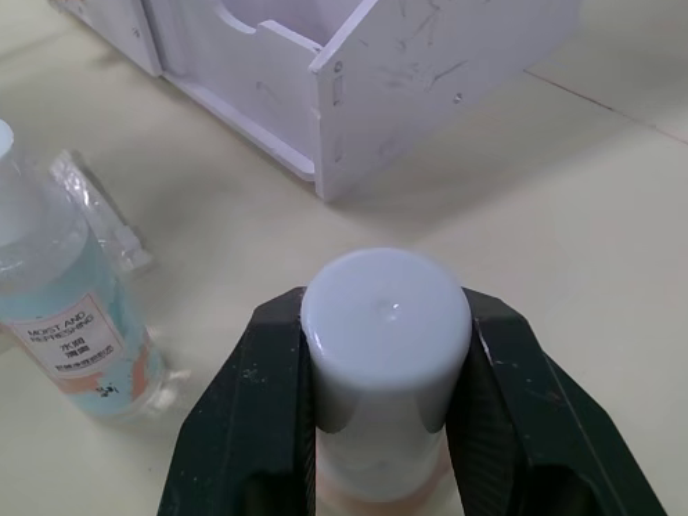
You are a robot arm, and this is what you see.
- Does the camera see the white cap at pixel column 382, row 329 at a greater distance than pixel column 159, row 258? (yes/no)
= No
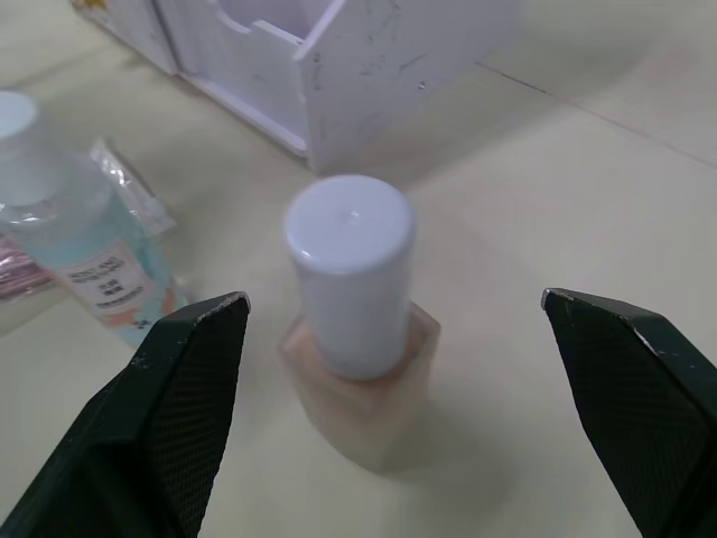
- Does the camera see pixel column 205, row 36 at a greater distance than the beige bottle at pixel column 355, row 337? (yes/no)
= Yes
